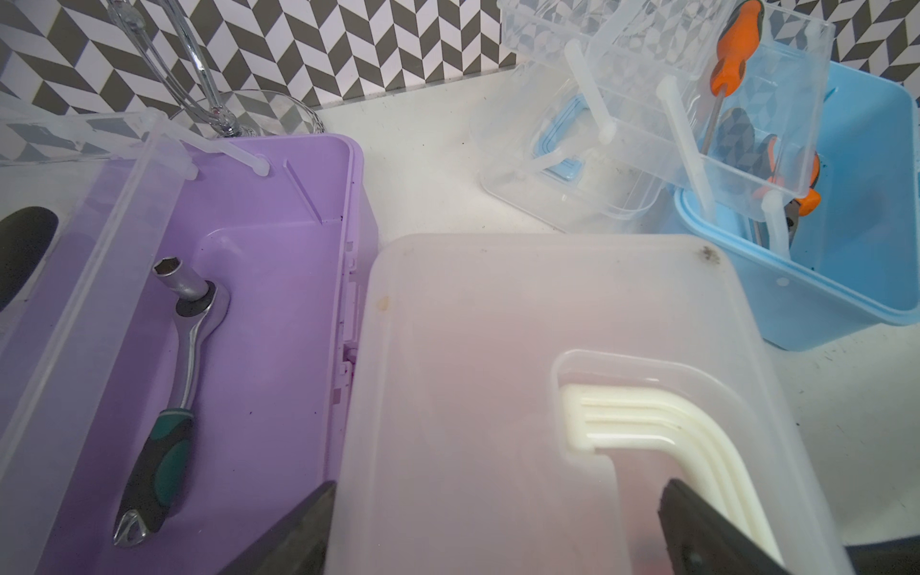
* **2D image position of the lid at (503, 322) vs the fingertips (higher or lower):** Higher.
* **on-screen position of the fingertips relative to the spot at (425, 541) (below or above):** Above.
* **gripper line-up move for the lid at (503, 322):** Right: 0 inches, up: 1 inch.
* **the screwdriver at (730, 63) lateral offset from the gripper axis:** Right: 8 inches.
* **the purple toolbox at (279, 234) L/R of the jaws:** Left.
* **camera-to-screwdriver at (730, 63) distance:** 10 inches.
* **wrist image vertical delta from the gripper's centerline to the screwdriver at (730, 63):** Up: 5 inches.
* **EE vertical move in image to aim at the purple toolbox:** Up.
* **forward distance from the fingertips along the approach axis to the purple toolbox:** 8 inches.
